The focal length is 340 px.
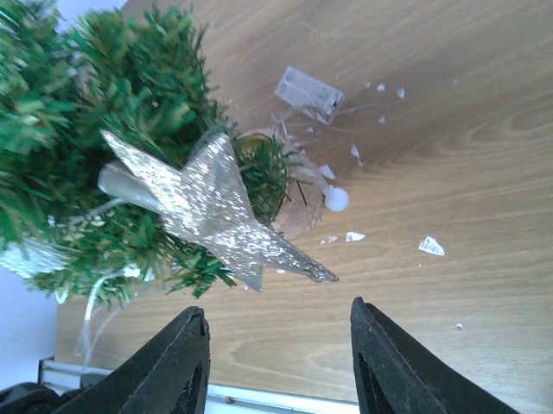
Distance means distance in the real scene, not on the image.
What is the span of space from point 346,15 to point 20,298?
81.6 centimetres

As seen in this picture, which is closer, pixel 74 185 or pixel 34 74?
pixel 34 74

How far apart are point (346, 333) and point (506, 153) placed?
191 millimetres

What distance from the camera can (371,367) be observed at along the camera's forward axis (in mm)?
81

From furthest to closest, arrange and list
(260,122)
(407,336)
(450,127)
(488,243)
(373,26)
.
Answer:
(260,122) → (373,26) → (450,127) → (488,243) → (407,336)

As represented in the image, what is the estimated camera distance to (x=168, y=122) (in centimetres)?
13.9

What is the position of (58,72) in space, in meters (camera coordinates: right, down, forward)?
(-0.095, -0.059, 0.145)

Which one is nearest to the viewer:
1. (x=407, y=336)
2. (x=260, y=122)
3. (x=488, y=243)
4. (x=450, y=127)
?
(x=407, y=336)

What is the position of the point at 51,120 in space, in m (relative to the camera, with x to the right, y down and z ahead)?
(-0.094, -0.036, 0.138)

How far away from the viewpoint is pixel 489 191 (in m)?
0.243

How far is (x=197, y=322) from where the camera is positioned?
0.088 m

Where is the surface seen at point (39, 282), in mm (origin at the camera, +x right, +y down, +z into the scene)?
(-136, 42, 191)

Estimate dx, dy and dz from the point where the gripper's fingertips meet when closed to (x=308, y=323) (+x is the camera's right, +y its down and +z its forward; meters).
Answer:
(0.028, 0.078, 0.228)

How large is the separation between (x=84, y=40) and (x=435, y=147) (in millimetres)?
246

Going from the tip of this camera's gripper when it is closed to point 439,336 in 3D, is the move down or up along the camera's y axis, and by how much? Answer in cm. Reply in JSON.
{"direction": "down", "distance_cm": 6.4}

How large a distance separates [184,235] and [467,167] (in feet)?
0.709

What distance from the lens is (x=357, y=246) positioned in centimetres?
30.2

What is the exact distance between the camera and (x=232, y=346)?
381 mm

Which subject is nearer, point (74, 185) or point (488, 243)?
point (74, 185)

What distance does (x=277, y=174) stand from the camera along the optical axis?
16.9 cm

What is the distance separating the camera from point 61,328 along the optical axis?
68.5 cm

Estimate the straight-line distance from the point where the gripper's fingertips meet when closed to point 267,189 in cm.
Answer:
8.1

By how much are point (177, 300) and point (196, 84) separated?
0.339 meters

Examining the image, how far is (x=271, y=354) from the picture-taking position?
0.346m

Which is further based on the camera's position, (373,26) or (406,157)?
(373,26)

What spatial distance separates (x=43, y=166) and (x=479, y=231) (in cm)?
27.2

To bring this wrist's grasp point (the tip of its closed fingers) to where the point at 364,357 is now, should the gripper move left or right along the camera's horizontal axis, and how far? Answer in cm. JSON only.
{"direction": "right", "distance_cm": 2.2}
